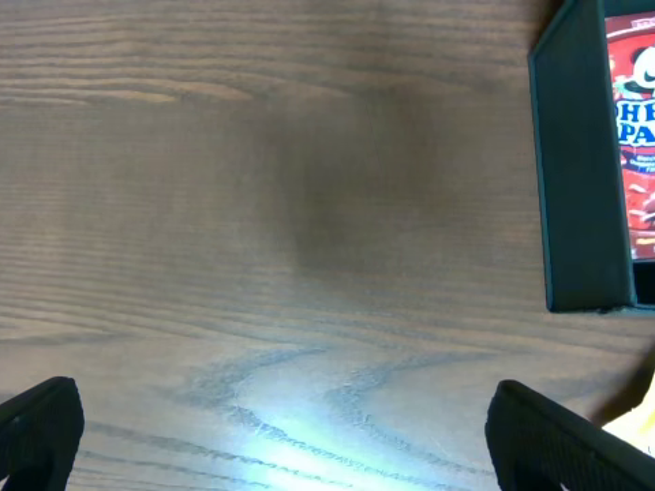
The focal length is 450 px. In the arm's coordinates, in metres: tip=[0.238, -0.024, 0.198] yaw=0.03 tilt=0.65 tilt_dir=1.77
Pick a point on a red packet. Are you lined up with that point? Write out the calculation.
Red packet: pixel (654, 38)
Going straight down, the gripper lands at: (318, 352)
Offset right in the picture ≈ 0.187 m
Offset up in the picture ≈ 0.174 m
Picture right, in the arm's axes = (cos(yaw), sin(yaw)) = (cos(0.03), sin(0.03)) = (1.000, 0.030)
Picture up, in the arm's axes = (-sin(yaw), cos(yaw)) = (-0.030, 1.000)
Move = offset right × picture right + offset up × picture up = 0.187 × (1.000, 0.030) + 0.174 × (-0.030, 1.000) = (0.182, 0.180) m
Goal = tip + move = (0.238, -0.024) + (0.182, 0.180) = (0.420, 0.156) m
Distance to move = √(0.182² + 0.180²) = 0.256 m
Lined up (within 0.02 m)? 0.256 ≥ 0.02, so no
